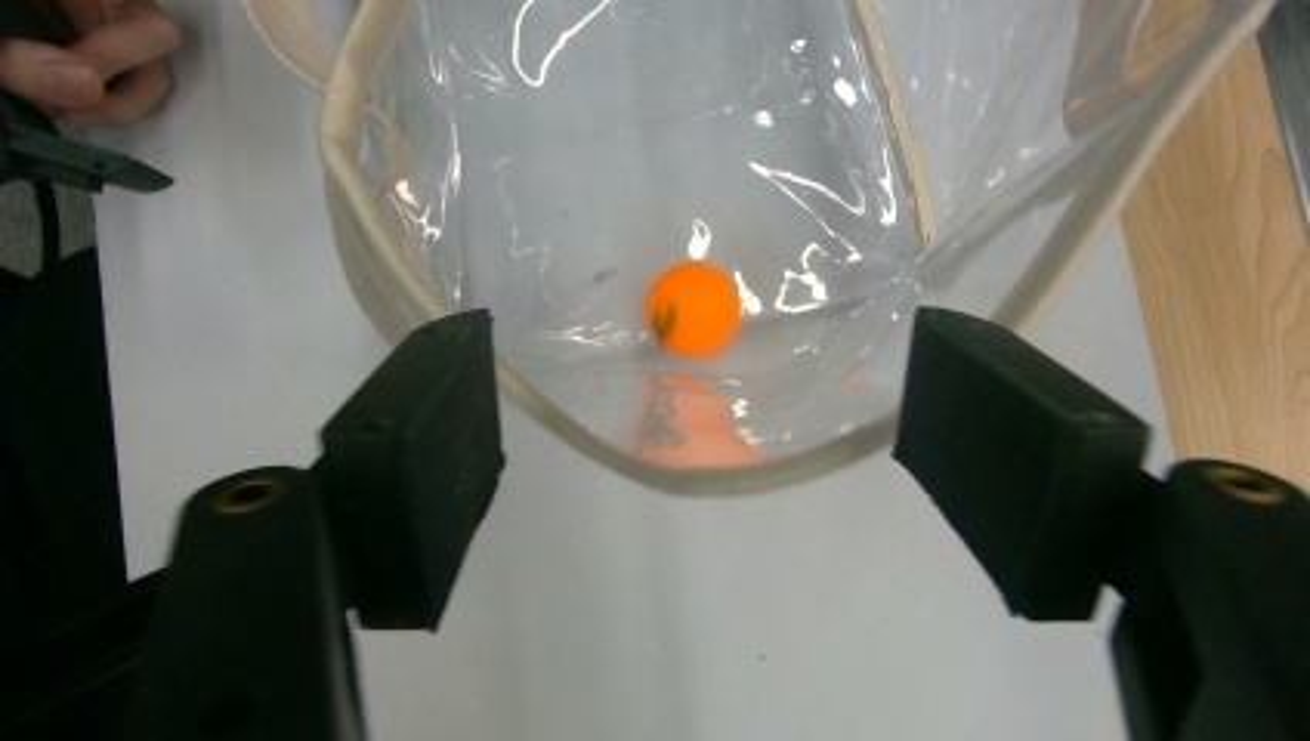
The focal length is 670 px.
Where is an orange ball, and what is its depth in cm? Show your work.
Pixel: (693, 301)
Edges: (693, 263), (693, 356)
Size in the image = 356 - 263 = 93 px
Actual size ≈ 4.2 cm
Distance from the camera = focal length · actual size / size in the image = 670 · 4.2 / 93 = 30.3 cm
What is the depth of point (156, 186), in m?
0.242
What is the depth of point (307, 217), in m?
0.328
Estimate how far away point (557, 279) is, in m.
0.324
